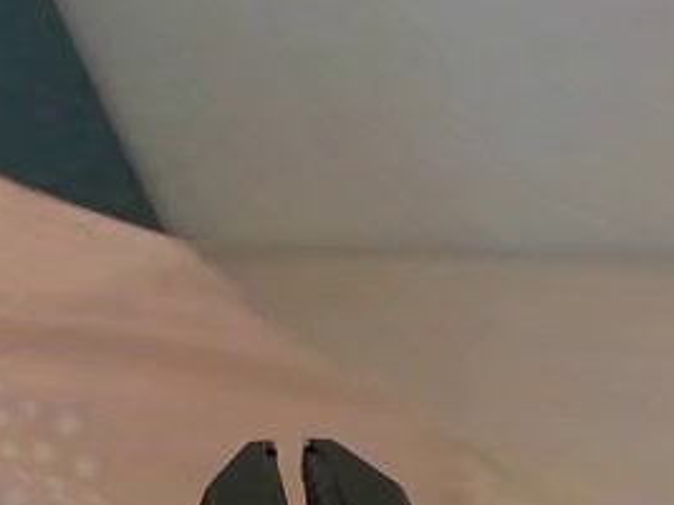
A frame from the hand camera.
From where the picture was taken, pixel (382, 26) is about 34.5 in away.
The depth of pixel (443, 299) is 33.9 in.
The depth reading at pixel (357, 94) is 36.4 in.
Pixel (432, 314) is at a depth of 33.3 in.
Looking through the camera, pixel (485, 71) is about 33.5 in away.
